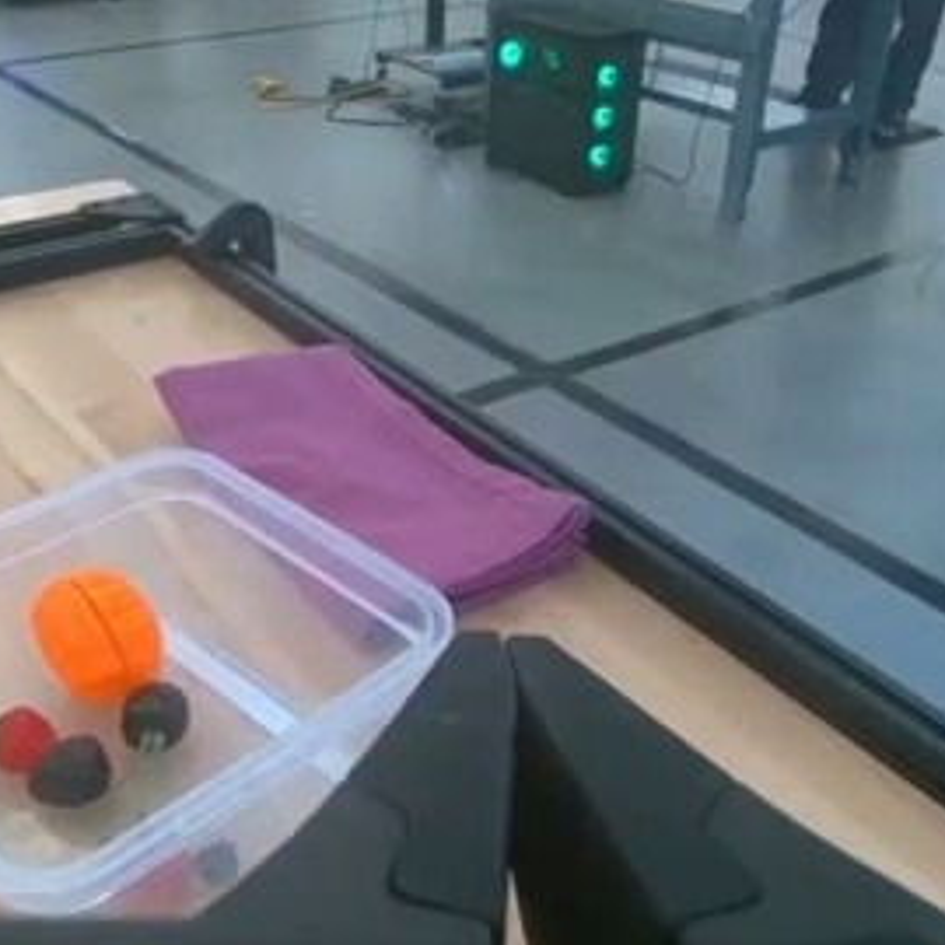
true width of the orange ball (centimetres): 4
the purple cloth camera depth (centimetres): 60
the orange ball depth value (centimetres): 41
